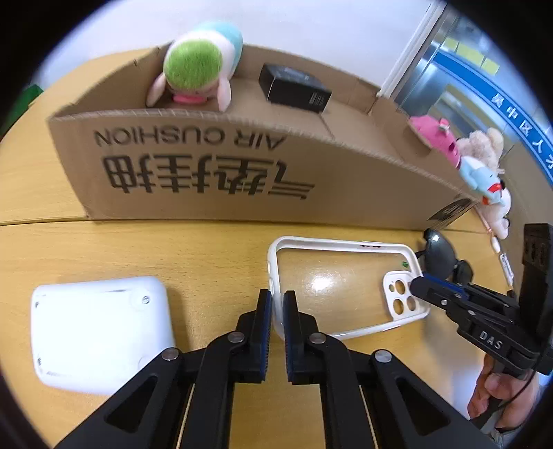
closer one? the cardboard box located at column 214, row 165 / the green-headed plush toy located at column 196, row 65

The cardboard box.

Looking at this photo, what's the depth of the small black box located at column 293, row 89? Don't use digits.

Twenty-seven centimetres.

What depth does the camera see point column 329, row 164 at? Don't use digits.

Twelve centimetres.

